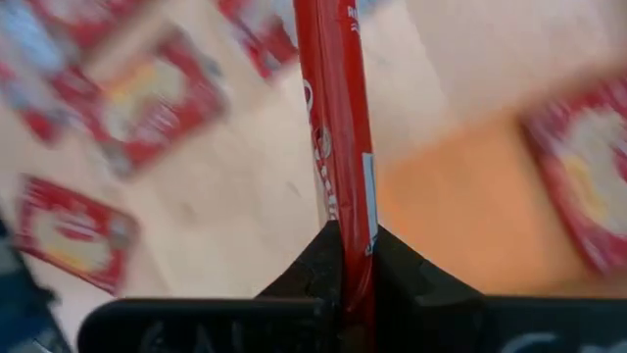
depth from camera for the spot at pixel (130, 38)
A. 35 centimeters B. 56 centimeters
A. 35 centimeters
Judging by depth only, is the spot at pixel (31, 268) nearer to the viewer than the spot at pixel (426, 102)?
A. Yes B. No
B. No
Who's farther from the camera here, the spot at pixel (202, 185) or the spot at pixel (433, 92)?
A. the spot at pixel (433, 92) B. the spot at pixel (202, 185)
B. the spot at pixel (202, 185)
How far from the camera would you say the spot at pixel (265, 48) is?
A. 20 centimeters B. 31 centimeters
B. 31 centimeters
How far does the camera sit from the spot at pixel (254, 158)?
A. 63 centimeters B. 34 centimeters C. 18 centimeters
B. 34 centimeters
